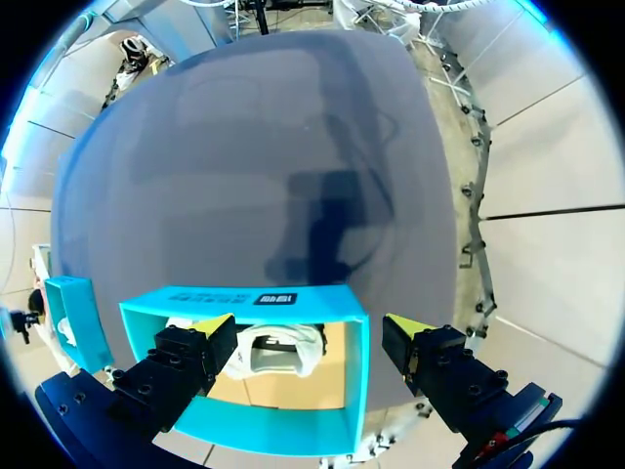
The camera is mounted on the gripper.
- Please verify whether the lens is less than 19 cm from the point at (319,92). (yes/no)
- No
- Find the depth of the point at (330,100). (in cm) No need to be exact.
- 34 cm
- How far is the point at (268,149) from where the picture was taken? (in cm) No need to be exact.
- 35 cm
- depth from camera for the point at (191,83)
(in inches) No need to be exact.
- 14 in
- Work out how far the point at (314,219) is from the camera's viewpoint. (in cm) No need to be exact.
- 34 cm
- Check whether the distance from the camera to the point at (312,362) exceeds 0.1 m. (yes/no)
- Yes
